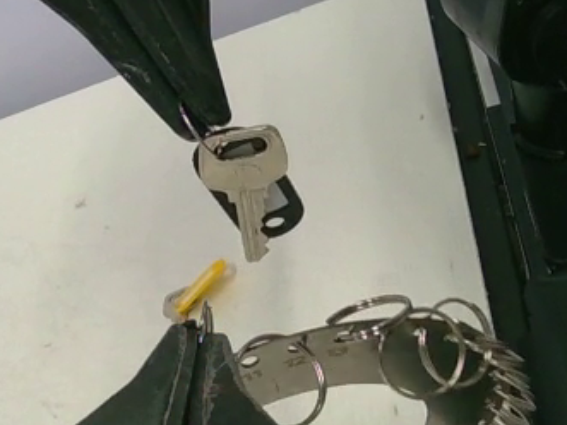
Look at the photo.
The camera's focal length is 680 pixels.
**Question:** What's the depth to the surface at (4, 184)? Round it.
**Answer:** 26 inches

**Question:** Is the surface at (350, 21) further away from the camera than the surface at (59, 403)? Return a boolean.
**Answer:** True

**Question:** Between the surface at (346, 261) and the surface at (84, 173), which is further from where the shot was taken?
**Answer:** The surface at (84, 173)

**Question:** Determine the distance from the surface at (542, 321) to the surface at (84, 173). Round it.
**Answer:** 16 inches

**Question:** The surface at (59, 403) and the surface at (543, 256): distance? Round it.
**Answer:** 13 inches

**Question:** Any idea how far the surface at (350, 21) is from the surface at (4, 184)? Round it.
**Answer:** 14 inches

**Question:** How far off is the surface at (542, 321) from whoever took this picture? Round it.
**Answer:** 14 inches

